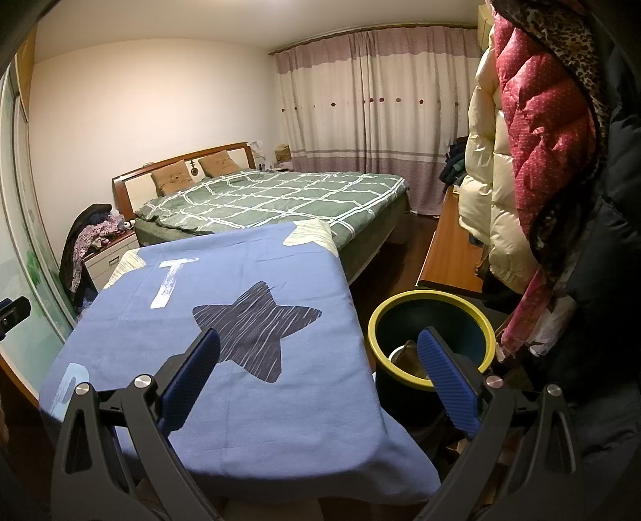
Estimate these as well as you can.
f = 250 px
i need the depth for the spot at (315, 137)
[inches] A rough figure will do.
126 in

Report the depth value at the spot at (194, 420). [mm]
215 mm

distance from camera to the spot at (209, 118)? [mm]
2484 mm

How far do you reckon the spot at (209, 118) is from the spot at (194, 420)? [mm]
3253 mm

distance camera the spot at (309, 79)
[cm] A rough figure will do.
278 cm

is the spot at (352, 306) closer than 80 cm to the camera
yes

